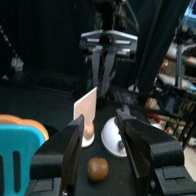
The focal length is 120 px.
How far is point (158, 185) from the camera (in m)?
0.068
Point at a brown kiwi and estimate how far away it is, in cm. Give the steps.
Pixel: (96, 168)
Edges: (87, 169), (108, 169)
Span in pixels = 108 - 87 = 21 px
True span ≈ 6.3 cm
Depth = focal length · true span / span in pixels = 120 · 6.3 / 21 = 36.0 cm
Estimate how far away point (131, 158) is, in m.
0.110
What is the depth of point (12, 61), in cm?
75.1
